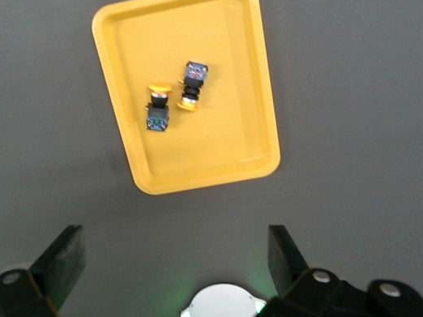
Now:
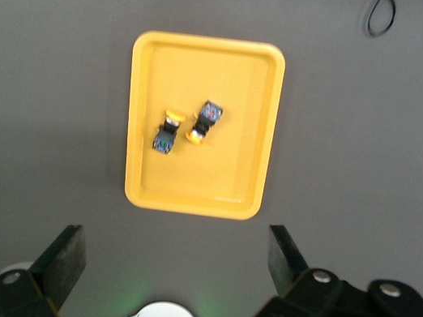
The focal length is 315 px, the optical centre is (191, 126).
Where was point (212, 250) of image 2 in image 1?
[246, 218]
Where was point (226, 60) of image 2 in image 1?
[194, 11]
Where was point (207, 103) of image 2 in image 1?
[189, 63]
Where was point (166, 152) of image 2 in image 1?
[163, 129]
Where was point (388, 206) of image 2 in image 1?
[421, 113]
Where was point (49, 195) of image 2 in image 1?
[64, 211]
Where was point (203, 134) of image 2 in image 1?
[196, 98]
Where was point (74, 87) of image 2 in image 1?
[49, 92]
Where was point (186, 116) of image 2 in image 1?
[172, 84]
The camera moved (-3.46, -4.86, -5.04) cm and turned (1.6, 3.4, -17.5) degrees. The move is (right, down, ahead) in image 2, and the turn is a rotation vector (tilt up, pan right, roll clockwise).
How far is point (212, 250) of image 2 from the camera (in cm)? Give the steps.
Match in image 1: (246, 218)
Lens distortion: small
With the camera's turn undone = (246, 218) rotated by (-1.6, -3.4, 17.5) degrees = (196, 236)
Disparity in x = 196 − 212 = -16 px
Pixels from centre = 196 − 191 = 5 px
Depth = (focal length × move right − pixels from centre × move ahead) ÷ disparity = (315 × (-3.46) − 5 × (-5.04)) ÷ (-16) = (-1089.9 − (-25.2)) ÷ (-16) = -1064.7 ÷ (-16) = 66.5 cm
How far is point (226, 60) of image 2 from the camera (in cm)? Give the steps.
Match in image 1: (194, 11)
Lens distortion: small
With the camera's turn undone = (194, 11) rotated by (-1.6, -3.4, 17.5) degrees = (208, 24)
Disparity in y = 24 − 60 = -36 px
Pixels from centre = 24 − 126 = -102 px
Depth = (focal length × move down − pixels from centre × move ahead) ÷ disparity = (315 × (-4.86) − (-102) × (-5.04)) ÷ (-36) = (-1530.9 − 514.08) ÷ (-36) = -2044.98 ÷ (-36) = 56.8 cm
